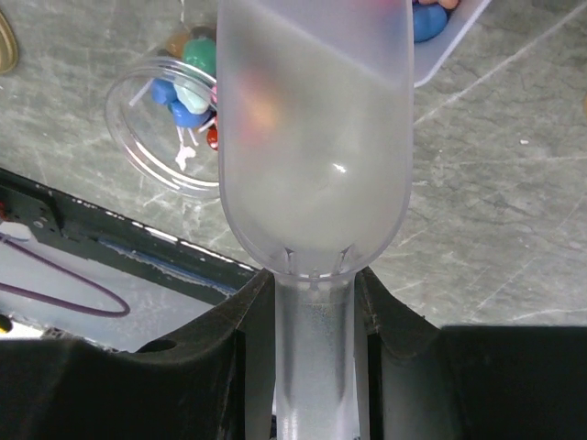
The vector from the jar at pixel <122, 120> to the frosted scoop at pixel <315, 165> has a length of 248 mm.
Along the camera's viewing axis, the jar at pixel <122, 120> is 314 mm out.
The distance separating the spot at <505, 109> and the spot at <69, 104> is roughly 311 mm.
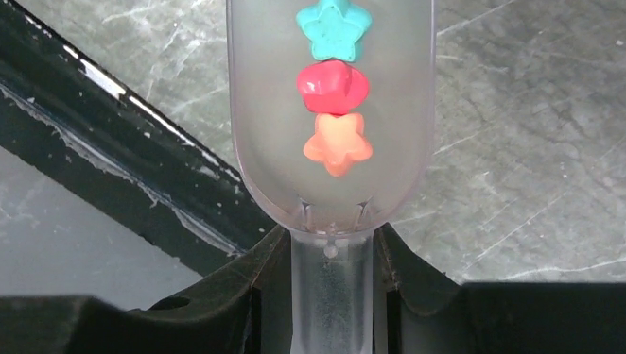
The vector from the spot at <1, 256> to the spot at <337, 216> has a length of 442 mm.
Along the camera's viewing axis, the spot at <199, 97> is 305 mm out.
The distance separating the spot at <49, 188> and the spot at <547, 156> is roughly 403 mm.
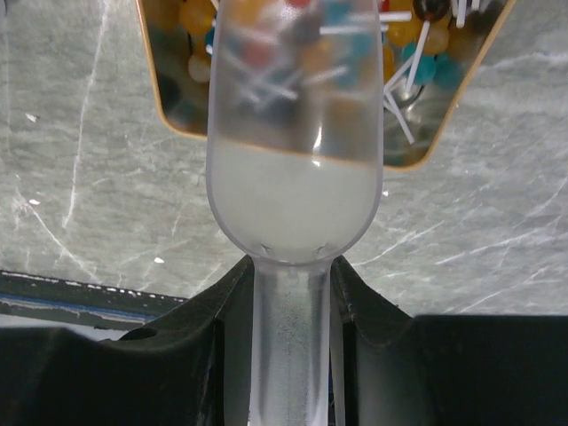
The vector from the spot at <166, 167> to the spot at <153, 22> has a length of 132 mm.
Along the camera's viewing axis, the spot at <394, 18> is 149 mm out.
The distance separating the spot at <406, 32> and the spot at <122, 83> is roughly 149 mm.
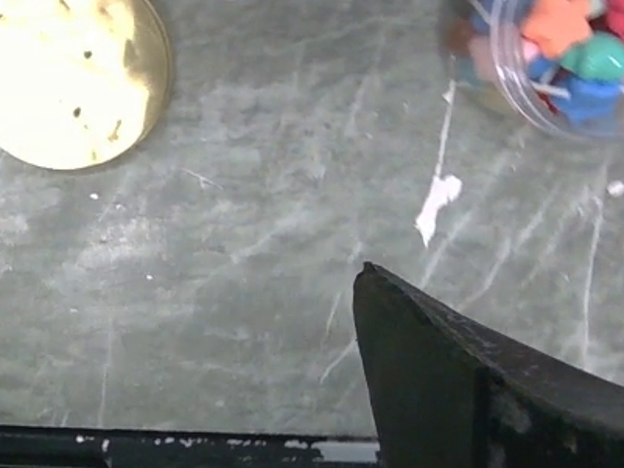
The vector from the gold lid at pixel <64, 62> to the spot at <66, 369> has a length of 144 mm.
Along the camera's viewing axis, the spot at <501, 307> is 338 mm out.
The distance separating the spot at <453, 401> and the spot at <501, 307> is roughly 250 mm.
